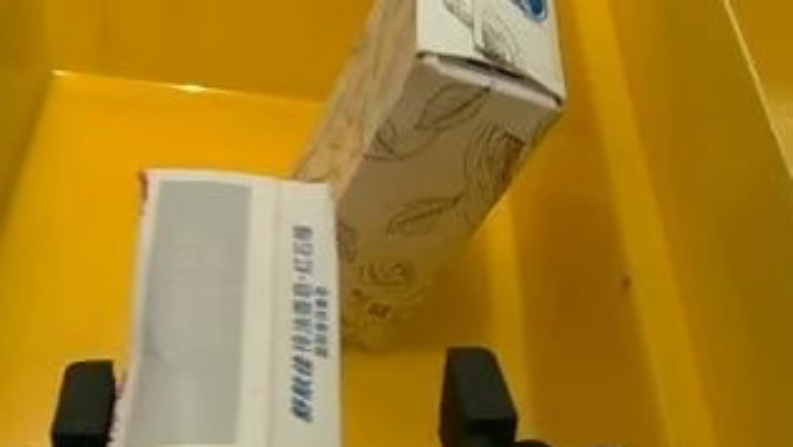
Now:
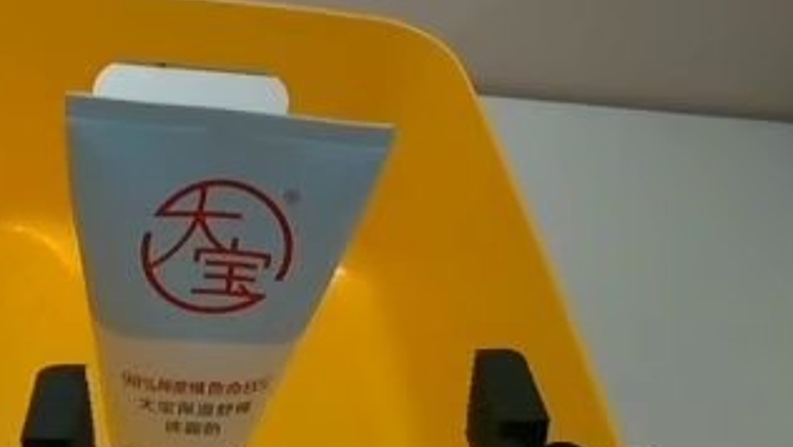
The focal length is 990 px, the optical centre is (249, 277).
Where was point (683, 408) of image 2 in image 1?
out of view
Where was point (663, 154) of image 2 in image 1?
out of view
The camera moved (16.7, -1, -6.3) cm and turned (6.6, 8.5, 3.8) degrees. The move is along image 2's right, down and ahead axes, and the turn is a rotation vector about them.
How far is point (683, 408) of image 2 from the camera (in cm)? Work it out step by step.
In image 1: out of view, so can't triangulate
Estimated depth ≈ 40.5 cm
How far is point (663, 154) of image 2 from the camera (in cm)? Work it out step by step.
In image 1: out of view, so can't triangulate
Estimated depth ≈ 53.5 cm
